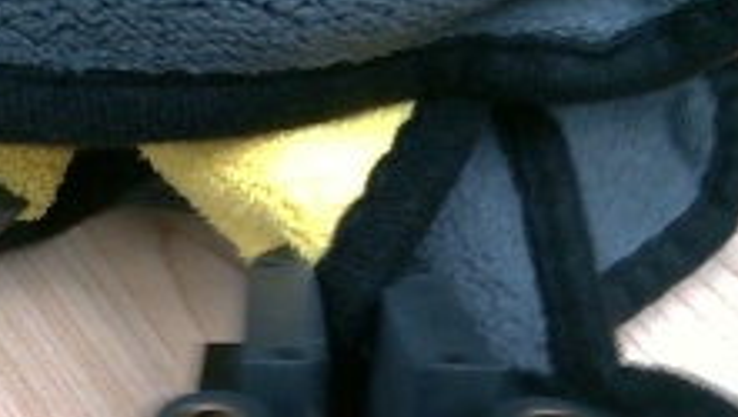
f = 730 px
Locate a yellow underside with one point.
(275, 185)
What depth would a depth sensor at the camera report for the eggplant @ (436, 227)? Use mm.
I can't tell, because I don't see any eggplant.
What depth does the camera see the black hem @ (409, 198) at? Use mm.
roughly 97 millimeters
